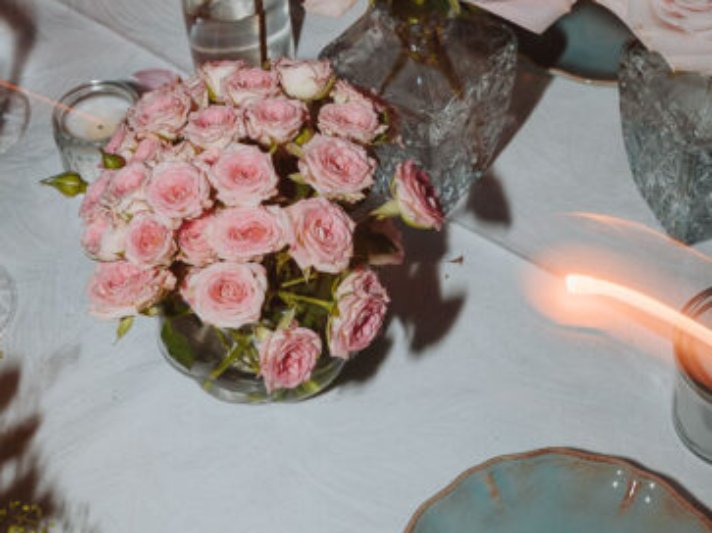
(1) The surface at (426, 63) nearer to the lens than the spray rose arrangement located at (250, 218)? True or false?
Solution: false
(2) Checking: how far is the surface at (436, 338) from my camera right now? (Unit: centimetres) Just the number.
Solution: 103.0
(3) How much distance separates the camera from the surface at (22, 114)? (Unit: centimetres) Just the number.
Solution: 115.8
